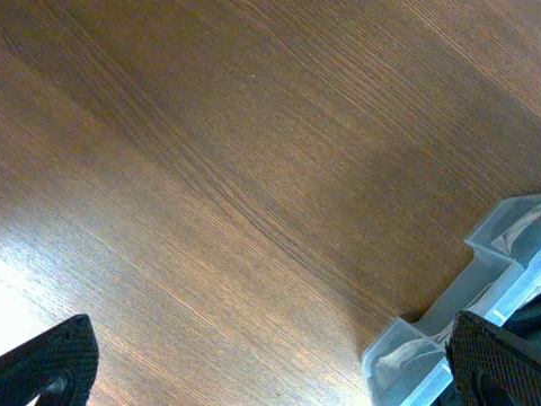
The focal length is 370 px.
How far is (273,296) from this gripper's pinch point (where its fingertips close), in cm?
29.2

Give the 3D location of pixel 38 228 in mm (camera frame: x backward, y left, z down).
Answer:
(-382, 241, 27)

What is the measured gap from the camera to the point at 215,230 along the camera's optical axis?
14.91 inches

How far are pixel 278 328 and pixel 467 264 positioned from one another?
207mm

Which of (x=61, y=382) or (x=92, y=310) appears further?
(x=92, y=310)

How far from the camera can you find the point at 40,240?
0.383 meters

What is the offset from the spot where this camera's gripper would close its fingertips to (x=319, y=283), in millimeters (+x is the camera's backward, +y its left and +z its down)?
(-284, -50, 50)

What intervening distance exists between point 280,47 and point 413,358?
0.319 m

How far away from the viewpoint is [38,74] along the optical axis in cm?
37.6

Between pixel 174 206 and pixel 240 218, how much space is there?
69 millimetres

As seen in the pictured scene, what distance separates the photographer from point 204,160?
376mm

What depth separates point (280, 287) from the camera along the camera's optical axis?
38.0 centimetres

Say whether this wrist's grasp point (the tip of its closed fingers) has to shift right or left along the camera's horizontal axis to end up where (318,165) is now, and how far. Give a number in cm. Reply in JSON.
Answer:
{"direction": "right", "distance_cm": 4.8}

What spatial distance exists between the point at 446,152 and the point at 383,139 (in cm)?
6.6

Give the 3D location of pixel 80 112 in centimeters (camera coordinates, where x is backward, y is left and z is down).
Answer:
(-37.6, 19.5, -9.3)

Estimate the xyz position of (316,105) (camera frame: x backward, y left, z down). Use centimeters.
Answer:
(-37.1, -4.6, -9.9)

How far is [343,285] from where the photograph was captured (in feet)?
1.241

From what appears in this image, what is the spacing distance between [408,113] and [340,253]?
0.158 m

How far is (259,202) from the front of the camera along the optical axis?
0.376 meters

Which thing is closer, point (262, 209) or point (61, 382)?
point (61, 382)

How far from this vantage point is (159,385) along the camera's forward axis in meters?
0.387

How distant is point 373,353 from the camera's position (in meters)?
0.377

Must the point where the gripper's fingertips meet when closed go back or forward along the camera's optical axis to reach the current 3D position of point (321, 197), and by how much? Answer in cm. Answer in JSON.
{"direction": "forward", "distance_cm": 28.0}

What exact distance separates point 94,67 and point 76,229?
0.168m
